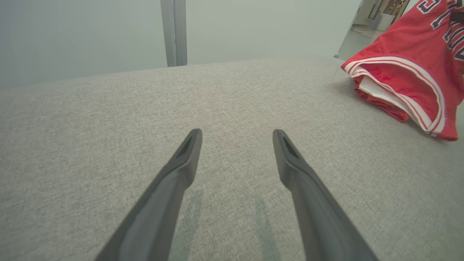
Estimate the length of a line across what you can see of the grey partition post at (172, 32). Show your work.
Actual span: about 7.2 cm
Edges: (163, 33), (186, 32)
Span in the image = sqrt((186 - 163)^2 + (33 - 32)^2) = 23 px
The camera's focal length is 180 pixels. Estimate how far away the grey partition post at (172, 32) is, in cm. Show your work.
Distance = focal length * actual span / span in the image = 180 * 7.2 / 23 = 56.3 cm
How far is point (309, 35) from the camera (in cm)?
90.3
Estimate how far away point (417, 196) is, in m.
0.166
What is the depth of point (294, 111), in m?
0.239
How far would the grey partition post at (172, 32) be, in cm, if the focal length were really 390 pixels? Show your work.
Distance = focal length * actual span / span in the image = 390 * 7.2 / 23 = 122.1 cm
